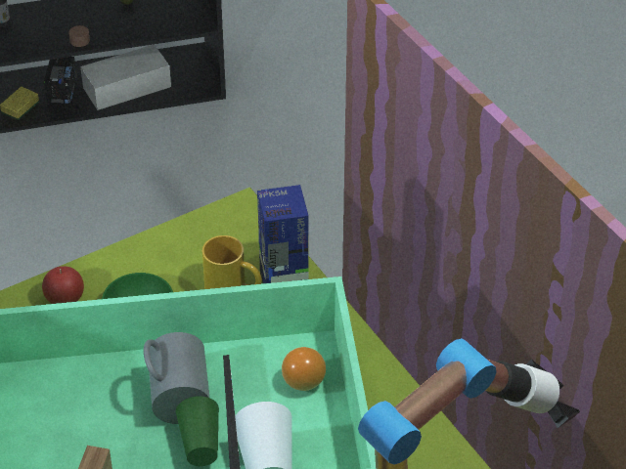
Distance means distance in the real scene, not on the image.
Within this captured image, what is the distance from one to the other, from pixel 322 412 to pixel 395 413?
0.518 m

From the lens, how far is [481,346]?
2912mm

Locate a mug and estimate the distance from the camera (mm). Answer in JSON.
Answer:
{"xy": [225, 263], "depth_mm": 2829}

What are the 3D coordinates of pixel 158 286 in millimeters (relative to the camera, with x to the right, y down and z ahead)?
(-262, 89, 2798)

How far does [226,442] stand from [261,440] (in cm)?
11.8

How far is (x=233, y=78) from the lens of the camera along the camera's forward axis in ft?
15.302

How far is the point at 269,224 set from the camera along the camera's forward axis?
2.674 metres

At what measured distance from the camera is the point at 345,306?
8.643 ft

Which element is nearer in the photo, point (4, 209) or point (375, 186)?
point (375, 186)

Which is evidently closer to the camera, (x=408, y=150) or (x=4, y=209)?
(x=408, y=150)

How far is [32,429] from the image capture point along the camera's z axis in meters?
2.607

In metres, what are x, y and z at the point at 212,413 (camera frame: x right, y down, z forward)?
(-0.156, 0.279, 2.559)

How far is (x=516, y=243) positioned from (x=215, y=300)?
0.495 metres

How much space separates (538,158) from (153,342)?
0.667m

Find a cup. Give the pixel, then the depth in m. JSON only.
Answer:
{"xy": [199, 429], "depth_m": 2.529}

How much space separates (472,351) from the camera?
224.1 centimetres

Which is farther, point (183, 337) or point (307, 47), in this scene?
point (307, 47)

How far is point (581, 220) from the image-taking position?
2.457m

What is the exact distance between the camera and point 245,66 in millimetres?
4701
